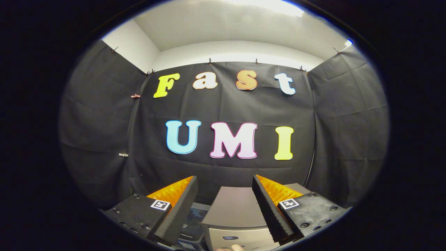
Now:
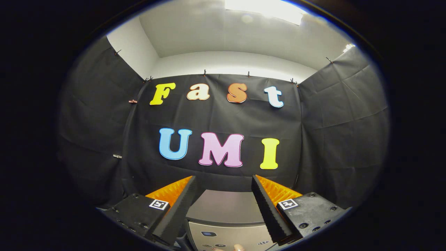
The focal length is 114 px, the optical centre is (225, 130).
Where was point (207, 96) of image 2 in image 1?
[215, 84]
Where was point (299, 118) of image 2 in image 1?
[311, 106]
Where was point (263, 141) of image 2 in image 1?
[277, 129]
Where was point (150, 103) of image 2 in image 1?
[154, 96]
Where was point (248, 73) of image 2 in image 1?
[256, 60]
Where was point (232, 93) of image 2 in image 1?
[241, 81]
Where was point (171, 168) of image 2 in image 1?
[181, 163]
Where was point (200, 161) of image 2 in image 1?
[212, 154]
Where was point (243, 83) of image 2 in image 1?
[252, 69]
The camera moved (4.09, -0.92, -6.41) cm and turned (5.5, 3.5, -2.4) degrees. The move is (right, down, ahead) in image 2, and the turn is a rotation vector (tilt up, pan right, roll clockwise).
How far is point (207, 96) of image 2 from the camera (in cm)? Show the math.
In image 1: (215, 84)
Lens distortion: too large to triangulate
Depth ≈ 108.0 cm
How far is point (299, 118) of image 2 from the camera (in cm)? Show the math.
In image 1: (311, 106)
Lens distortion: too large to triangulate
Depth ≈ 98.1 cm
